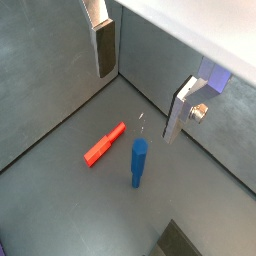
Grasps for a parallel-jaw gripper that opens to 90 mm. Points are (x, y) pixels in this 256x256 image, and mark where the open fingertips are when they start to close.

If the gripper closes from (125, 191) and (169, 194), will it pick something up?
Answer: No

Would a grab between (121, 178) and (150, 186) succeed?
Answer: No

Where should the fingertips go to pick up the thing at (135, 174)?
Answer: [[124, 158], [152, 163]]

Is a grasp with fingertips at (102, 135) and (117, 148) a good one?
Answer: Yes

